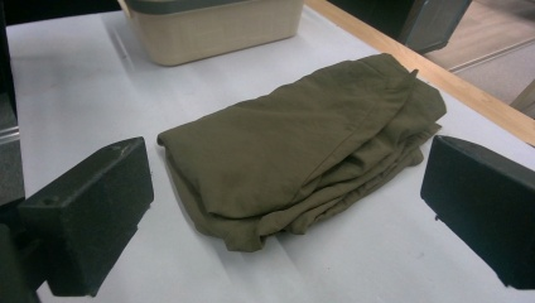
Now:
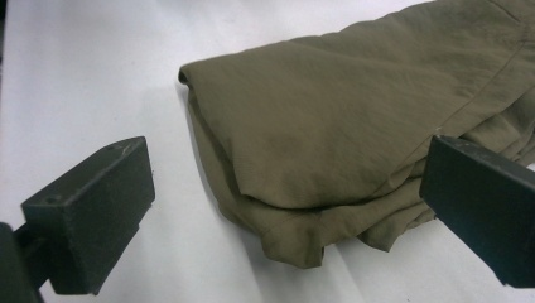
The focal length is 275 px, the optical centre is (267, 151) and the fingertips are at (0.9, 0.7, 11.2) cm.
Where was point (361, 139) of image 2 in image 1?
[283, 167]
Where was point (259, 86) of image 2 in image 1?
[214, 141]
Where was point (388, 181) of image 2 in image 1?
[299, 191]
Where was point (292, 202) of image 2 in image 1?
[241, 213]
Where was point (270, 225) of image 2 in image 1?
[229, 229]
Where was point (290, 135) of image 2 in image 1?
[238, 171]
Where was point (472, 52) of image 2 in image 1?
[357, 98]
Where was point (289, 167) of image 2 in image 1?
[238, 192]
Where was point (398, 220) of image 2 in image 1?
[309, 214]
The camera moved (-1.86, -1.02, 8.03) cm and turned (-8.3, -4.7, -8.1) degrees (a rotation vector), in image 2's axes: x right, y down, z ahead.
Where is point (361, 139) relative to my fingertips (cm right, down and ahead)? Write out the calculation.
Same point in image 1: (283, 167)
Lens distortion: small
With the camera's turn undone = (283, 167) rotated by (8.3, 4.7, 8.1) degrees = (306, 131)
Shift in x = 306 − 361 = -55 px
Pixels from centre = 306 − 267 = 39 px
Depth = (focal length × move right − pixels from centre × move ahead) ÷ shift = (275 × (-1.86) − 39 × 8.03) ÷ (-55) = (-511.5 − 313.17) ÷ (-55) = -824.67 ÷ (-55) = 15.0 cm
Right of the camera = (x − centre x) × depth ÷ focal length = (361 − 267) × 15.0 ÷ 275 = 5.1 cm
Down from the camera = (y − centre y) × depth ÷ focal length = (139 − 151) × 15.0 ÷ 275 = -0.7 cm
From the fingertips = (right, down, depth) − fingertips = (5.1, -0.7, 15.0) − (0.9, 0.7, 11.2) = (4.2, -1.4, 3.8) cm
Would the fingertips close on that exact spot? no
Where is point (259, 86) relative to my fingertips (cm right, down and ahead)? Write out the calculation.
Same point in image 1: (214, 141)
Lens distortion: small
With the camera's turn undone = (214, 141) rotated by (8.3, 4.7, 8.1) degrees = (241, 95)
Shift in x = 241 − 259 = -18 px
Pixels from centre = 241 − 267 = -26 px
Depth = (focal length × move right − pixels from centre × move ahead) ÷ shift = (275 × (-1.86) − (-26) × 8.03) ÷ (-18) = (-511.5 − (-208.78)) ÷ (-18) = -302.72 ÷ (-18) = 16.8 cm
Right of the camera = (x − centre x) × depth ÷ focal length = (259 − 267) × 16.8 ÷ 275 = -0.5 cm
Down from the camera = (y − centre y) × depth ÷ focal length = (86 − 151) × 16.8 ÷ 275 = -4.0 cm
From the fingertips = (right, down, depth) − fingertips = (-0.5, -4.0, 16.8) − (0.9, 0.7, 11.2) = (-1.4, -4.7, 5.6) cm
Would the fingertips close on that exact spot? no
